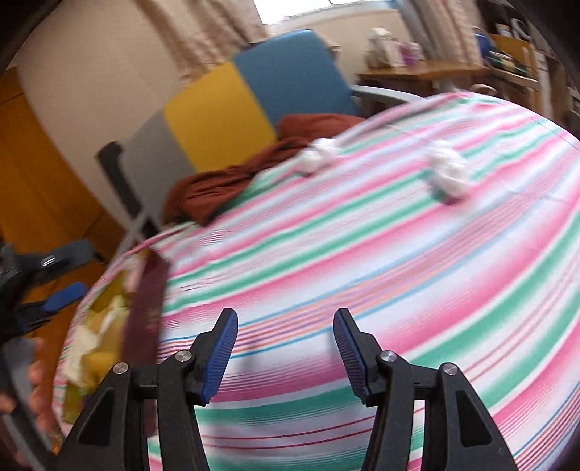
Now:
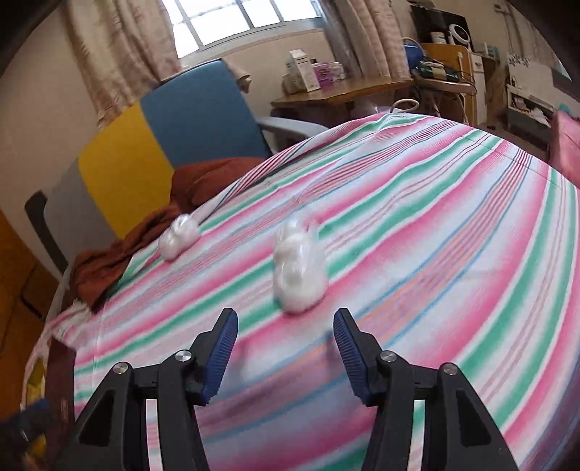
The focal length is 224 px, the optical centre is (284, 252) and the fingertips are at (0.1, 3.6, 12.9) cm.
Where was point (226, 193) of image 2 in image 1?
[354, 131]
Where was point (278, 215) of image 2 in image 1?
[411, 147]
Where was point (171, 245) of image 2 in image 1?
[314, 159]
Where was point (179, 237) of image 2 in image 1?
[322, 153]
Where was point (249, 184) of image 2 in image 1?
[373, 127]
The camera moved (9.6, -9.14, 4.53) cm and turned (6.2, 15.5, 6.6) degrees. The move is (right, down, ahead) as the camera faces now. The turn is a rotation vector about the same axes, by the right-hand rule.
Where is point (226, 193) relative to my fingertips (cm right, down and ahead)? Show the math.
In image 1: (354, 131)
Lens distortion: too large to triangulate
Depth by eye ≈ 32.7 cm
Right of the camera ≈ -8.9 cm
Down from the camera ≈ -9.1 cm
Offset = (right, down, depth) - fingertips = (-8.9, -9.1, 32.7) - (0.1, 3.6, 12.9) = (-9.0, -12.7, 19.8) cm
Between the fingers? no
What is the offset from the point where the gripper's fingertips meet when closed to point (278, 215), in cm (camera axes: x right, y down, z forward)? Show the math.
In image 1: (411, 147)
Lens distortion: too large to triangulate
Depth by eye ≈ 26.6 cm
Right of the camera = (x - centre x) · depth / focal length = (278 - 284) · 26.6 / 224 = -0.7 cm
Down from the camera = (y - centre y) · depth / focal length = (215 - 252) · 26.6 / 224 = -4.4 cm
Offset = (right, down, depth) - fingertips = (-0.7, -4.4, 26.6) - (0.1, 3.6, 12.9) = (-0.8, -8.0, 13.7) cm
Between the fingers? no
